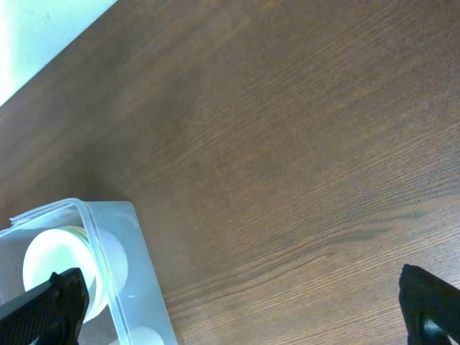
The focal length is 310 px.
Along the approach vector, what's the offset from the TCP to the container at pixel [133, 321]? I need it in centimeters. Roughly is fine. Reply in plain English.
The remaining forward travel before the fingers are even with the container at pixel [133, 321] is 16 centimeters.
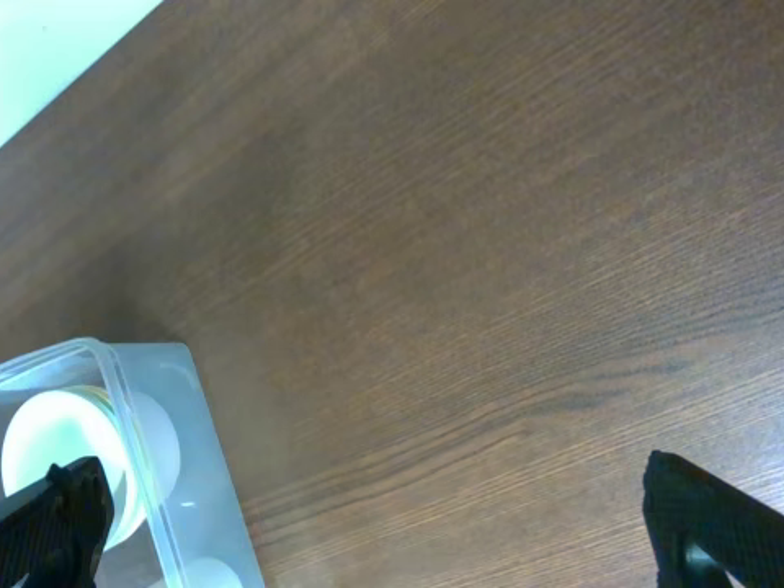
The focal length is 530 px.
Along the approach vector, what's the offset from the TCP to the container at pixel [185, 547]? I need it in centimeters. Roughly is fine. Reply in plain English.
The remaining forward travel before the fingers are even with the container at pixel [185, 547] is 16 centimeters.
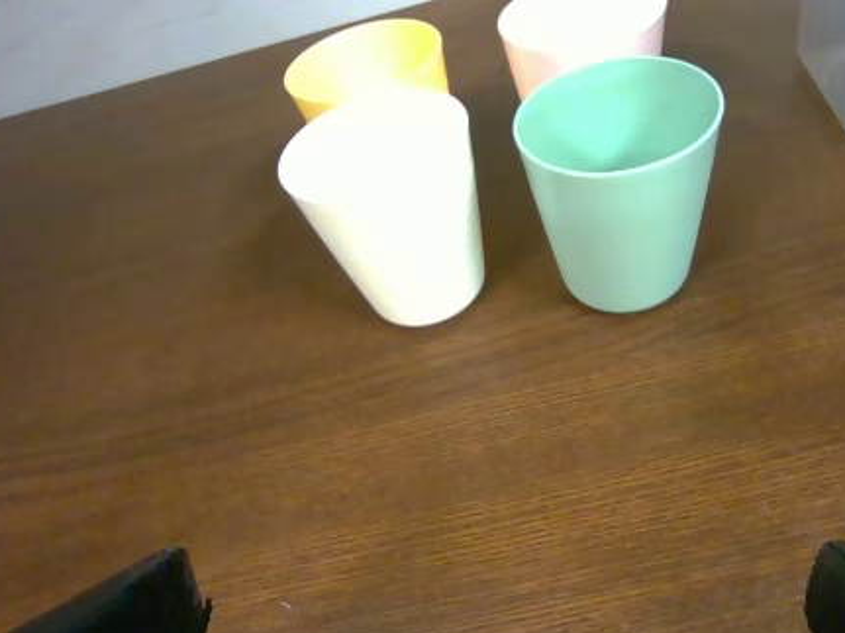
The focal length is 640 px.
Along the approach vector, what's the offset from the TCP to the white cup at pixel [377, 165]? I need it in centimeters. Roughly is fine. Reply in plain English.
The remaining forward travel before the fingers are even with the white cup at pixel [377, 165] is 22 centimeters.
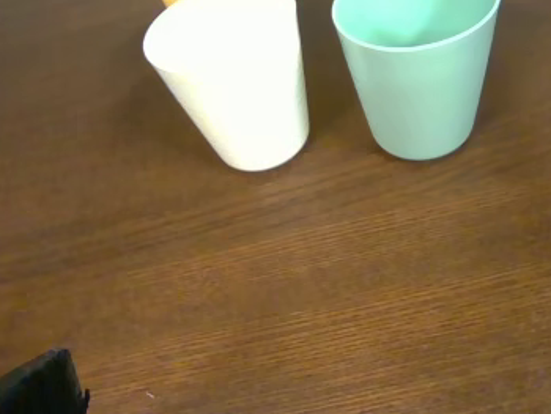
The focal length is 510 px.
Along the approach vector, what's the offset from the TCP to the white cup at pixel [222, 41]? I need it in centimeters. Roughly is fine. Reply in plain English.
The remaining forward travel before the fingers are even with the white cup at pixel [222, 41] is 22 centimeters.
